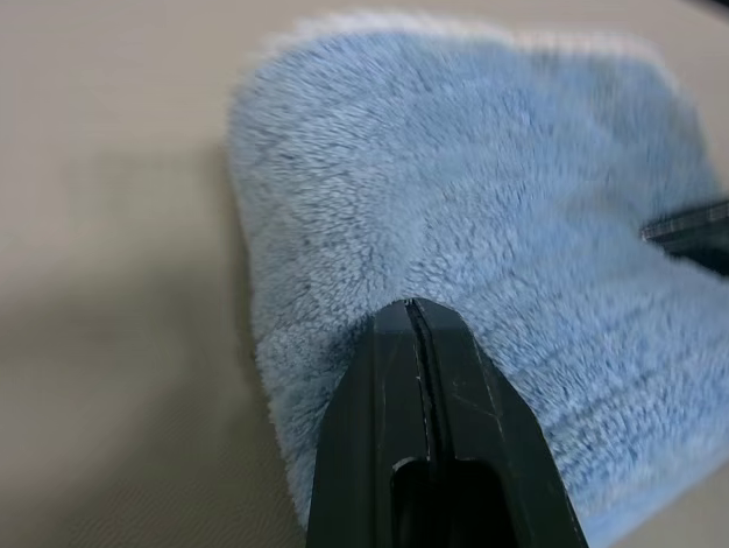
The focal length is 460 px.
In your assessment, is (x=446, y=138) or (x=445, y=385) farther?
(x=446, y=138)

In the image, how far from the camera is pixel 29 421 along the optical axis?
8.9cm

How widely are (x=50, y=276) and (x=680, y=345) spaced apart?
137 mm

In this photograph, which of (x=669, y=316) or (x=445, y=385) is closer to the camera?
(x=445, y=385)

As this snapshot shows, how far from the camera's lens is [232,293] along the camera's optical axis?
110 millimetres

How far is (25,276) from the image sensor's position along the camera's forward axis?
0.101 meters

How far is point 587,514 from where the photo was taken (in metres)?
0.076

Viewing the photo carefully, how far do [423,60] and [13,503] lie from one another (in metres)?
0.129

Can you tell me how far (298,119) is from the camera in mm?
105

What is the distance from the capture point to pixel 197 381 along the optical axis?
3.95 inches

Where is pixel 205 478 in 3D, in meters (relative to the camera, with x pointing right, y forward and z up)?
(-0.032, 0.091, -0.041)

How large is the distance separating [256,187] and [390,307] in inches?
1.75

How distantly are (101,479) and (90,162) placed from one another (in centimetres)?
8.4

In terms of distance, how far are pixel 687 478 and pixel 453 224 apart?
0.066m

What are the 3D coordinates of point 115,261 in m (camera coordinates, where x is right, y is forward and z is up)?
(-0.059, 0.109, 0.003)

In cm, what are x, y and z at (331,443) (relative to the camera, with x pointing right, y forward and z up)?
(-0.4, 6.1, -2.3)

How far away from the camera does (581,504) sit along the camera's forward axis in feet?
0.251

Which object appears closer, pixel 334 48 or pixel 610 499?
pixel 610 499

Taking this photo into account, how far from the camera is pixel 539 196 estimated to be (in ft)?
0.395

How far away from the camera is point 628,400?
0.083 metres

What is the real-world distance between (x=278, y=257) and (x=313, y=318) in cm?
1.8
